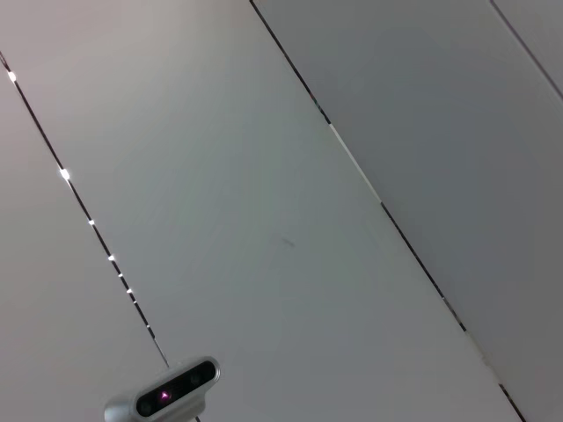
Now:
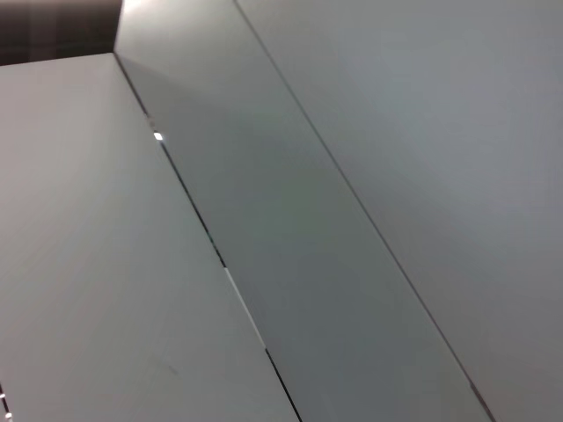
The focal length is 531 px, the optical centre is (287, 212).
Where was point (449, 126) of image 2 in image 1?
out of view
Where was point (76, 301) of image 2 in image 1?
[173, 180]
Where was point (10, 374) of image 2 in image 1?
[125, 260]
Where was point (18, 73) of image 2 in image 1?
out of view
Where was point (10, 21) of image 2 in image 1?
out of view
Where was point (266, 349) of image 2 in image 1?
[381, 206]
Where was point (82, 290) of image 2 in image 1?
[177, 167]
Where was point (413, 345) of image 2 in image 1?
out of view
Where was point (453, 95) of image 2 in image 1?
out of view
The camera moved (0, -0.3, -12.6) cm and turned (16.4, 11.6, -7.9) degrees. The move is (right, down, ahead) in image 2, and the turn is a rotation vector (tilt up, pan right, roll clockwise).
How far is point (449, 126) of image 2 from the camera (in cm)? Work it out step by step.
In image 1: out of view, so can't triangulate
Estimated depth ≈ 65.3 cm
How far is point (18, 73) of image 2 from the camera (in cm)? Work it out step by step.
In image 1: out of view, so can't triangulate
Estimated depth ≈ 111.1 cm
